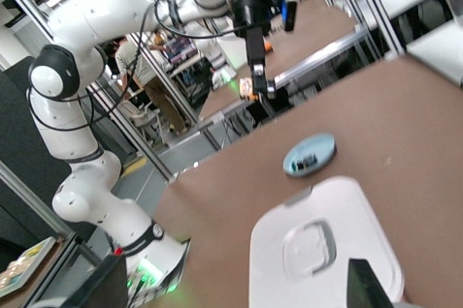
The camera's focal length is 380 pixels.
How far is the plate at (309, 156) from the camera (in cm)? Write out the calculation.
True size ≈ 18.5 cm
Opposite edges: (284, 171), (334, 141)
Apparent size = √((334 − 284)² + (171 − 141)²) = 58 px
Depth = focal length × true size / apparent size = 380 × 18.5 / 58 = 121.2 cm
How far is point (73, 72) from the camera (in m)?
0.775
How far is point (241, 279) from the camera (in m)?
0.905
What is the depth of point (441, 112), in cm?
102.2
